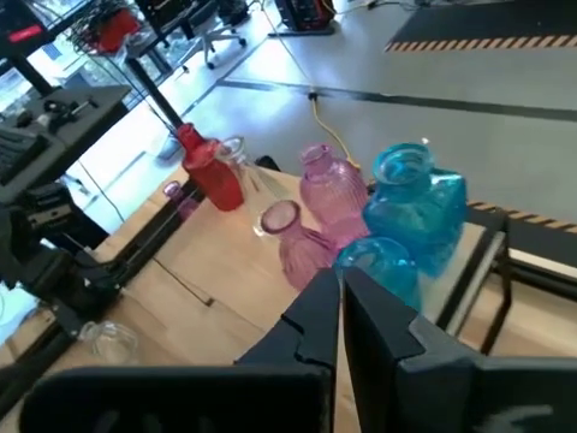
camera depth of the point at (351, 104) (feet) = 7.9
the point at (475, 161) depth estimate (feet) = 5.6
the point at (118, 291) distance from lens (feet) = 2.5
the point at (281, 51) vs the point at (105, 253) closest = point at (105, 253)
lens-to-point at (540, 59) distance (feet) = 6.4
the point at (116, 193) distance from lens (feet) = 9.8
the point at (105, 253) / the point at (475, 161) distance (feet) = 5.0
